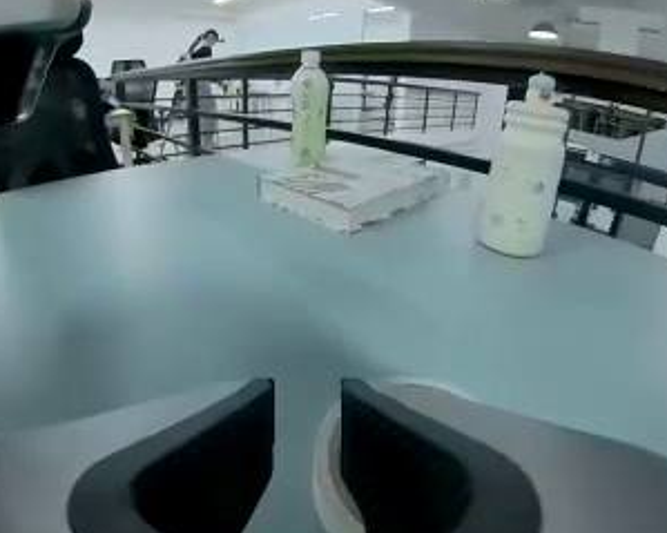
Measured from the camera, the spot at pixel (199, 308) is 27 centimetres away.
Measured from the camera, the spot at pixel (607, 85) is 42 centimetres away.
Measured from the camera, the squat white bottle near (523, 168) is 33 centimetres away.
Measured from the camera, the spot at pixel (230, 186) is 55 centimetres away.
Measured from the camera, the spot at pixel (462, 16) is 484 centimetres away.
Measured from the camera, the spot at pixel (360, 317) is 28 centimetres away.
